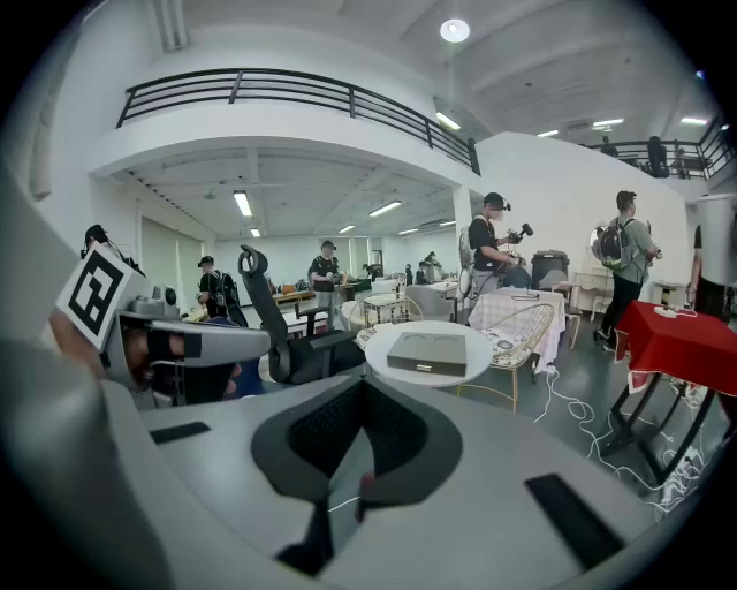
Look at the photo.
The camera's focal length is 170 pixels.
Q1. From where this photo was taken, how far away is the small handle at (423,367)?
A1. 0.47 metres from the camera.

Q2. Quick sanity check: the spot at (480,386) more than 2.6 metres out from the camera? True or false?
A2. False

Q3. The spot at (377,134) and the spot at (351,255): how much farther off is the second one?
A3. Something like 3.66 metres.

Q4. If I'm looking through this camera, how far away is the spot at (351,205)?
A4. Close to 4.24 metres.

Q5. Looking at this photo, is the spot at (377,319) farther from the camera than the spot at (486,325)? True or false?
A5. True

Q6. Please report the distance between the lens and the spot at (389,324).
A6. 1.23 metres, roughly.

